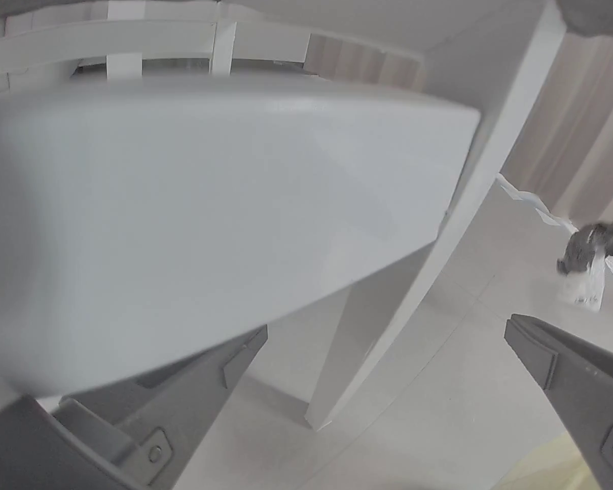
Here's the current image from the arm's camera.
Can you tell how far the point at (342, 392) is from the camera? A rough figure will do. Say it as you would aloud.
twenty-one centimetres
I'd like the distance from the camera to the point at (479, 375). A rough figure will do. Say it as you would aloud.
thirty-seven centimetres
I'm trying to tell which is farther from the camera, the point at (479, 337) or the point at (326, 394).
the point at (479, 337)
